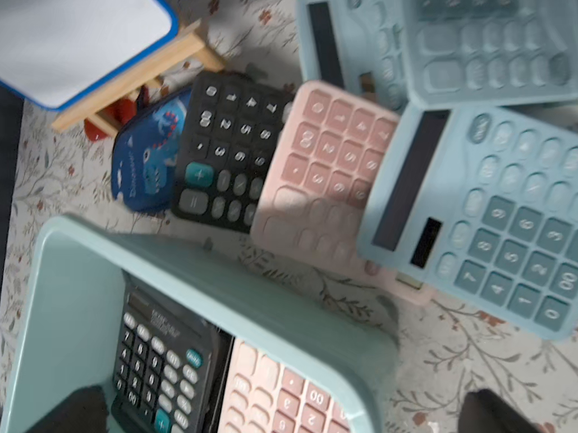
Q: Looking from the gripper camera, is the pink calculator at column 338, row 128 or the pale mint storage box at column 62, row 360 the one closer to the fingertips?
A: pink calculator
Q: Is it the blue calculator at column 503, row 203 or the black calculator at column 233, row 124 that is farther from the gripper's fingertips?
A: black calculator
